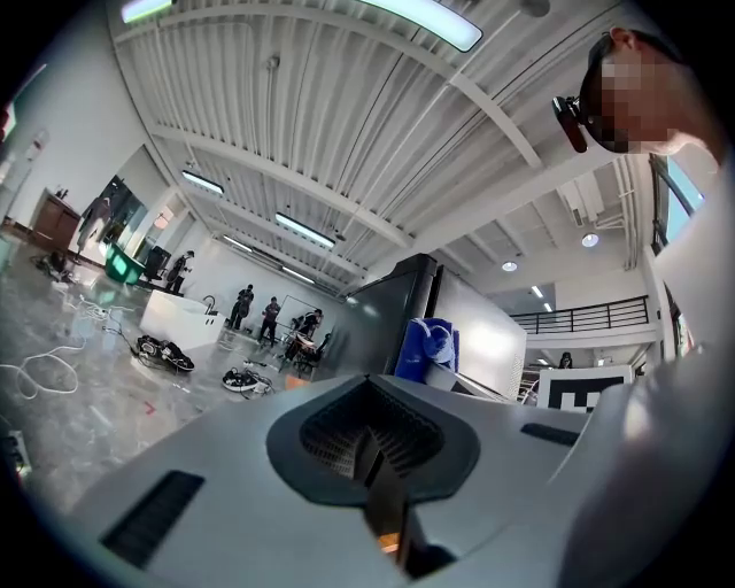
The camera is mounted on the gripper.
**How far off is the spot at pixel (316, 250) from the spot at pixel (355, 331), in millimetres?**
It's about 4047 mm.

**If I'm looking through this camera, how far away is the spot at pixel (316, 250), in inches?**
Its depth is about 160.7 in.

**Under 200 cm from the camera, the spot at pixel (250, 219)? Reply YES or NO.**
NO

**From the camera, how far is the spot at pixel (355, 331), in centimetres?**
About 35.3 cm from the camera.

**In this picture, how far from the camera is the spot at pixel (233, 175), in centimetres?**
Its depth is about 245.5 cm.

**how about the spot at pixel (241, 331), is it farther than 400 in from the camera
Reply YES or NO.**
NO

